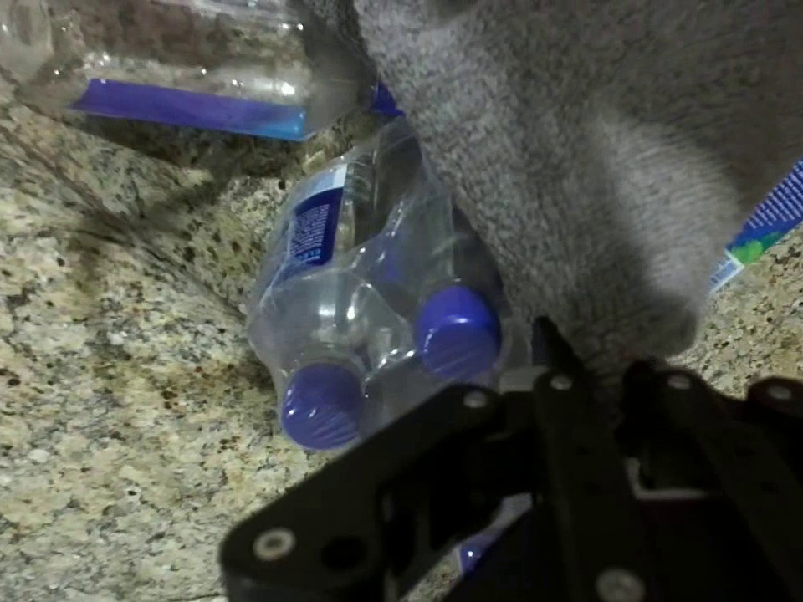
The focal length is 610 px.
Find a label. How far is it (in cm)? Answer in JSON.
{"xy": [113, 99], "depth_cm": 29.6}
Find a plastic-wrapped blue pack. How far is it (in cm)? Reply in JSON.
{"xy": [381, 324], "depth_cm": 24.3}
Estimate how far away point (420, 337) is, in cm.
21.8
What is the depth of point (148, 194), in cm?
31.4
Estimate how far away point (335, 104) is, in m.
0.317
